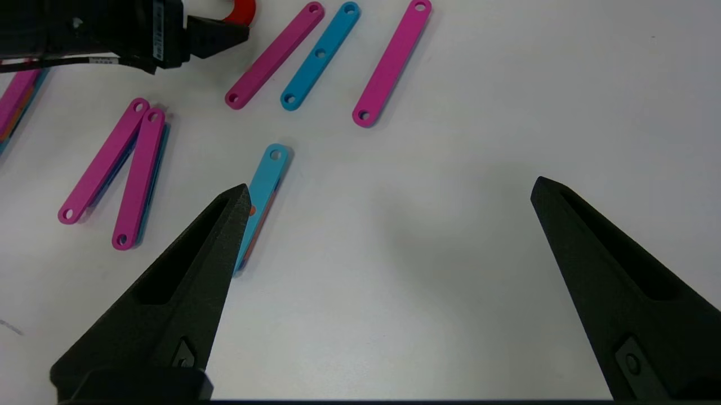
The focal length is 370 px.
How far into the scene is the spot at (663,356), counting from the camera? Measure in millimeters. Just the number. 68
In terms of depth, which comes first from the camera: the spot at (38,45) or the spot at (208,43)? spot at (38,45)
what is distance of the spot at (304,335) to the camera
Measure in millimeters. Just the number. 278
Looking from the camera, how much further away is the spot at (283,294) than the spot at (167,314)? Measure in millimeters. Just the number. 216
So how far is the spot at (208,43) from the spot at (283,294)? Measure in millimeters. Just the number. 211
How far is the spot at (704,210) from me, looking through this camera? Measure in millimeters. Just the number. 263
